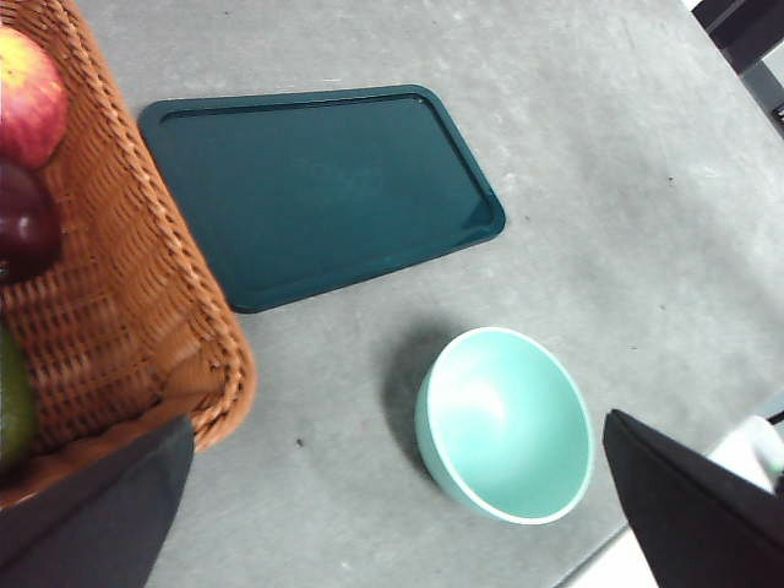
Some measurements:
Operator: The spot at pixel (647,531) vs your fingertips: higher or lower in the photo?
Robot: lower
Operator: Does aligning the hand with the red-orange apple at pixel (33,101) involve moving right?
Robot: no
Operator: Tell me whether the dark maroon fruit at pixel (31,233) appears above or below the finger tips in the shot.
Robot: above
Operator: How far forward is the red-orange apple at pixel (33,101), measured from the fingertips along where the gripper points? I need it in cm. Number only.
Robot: 18.7
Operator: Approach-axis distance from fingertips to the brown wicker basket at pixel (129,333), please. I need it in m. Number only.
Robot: 0.174
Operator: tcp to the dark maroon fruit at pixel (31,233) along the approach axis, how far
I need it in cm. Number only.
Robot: 15.1
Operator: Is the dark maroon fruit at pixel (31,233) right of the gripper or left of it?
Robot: left
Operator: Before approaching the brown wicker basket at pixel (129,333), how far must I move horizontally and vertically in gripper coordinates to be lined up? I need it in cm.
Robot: left 15.0, down 5.6
